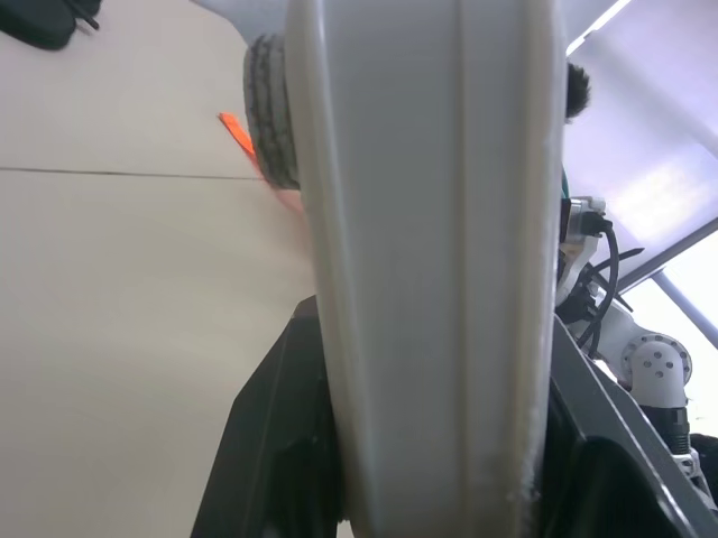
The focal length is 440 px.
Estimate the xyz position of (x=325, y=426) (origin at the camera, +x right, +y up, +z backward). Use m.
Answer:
(-0.004, -0.021, -0.059)

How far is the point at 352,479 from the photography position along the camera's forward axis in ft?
0.197

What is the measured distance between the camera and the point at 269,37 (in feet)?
0.211

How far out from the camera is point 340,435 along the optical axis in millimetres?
60

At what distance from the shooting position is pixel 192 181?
0.353 m

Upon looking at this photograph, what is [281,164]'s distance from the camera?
0.065 metres

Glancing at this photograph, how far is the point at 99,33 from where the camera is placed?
372 millimetres

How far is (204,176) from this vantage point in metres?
0.367

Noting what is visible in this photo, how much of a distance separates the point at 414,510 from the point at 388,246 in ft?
0.118

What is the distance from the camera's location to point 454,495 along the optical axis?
0.059 meters

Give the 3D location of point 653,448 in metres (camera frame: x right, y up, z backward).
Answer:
(0.041, -0.025, -0.061)

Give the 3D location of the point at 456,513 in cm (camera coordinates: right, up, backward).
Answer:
(1.3, -3.3, -5.9)

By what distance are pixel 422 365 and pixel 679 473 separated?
39mm

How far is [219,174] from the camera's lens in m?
0.384
